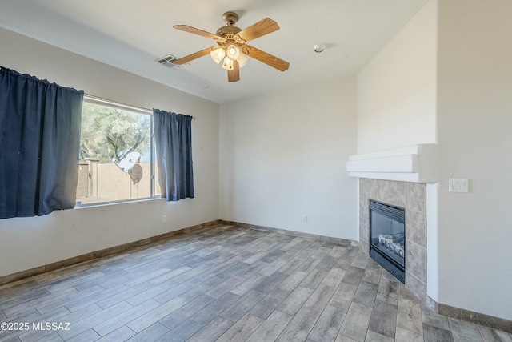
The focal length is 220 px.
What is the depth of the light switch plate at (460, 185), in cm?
194.4
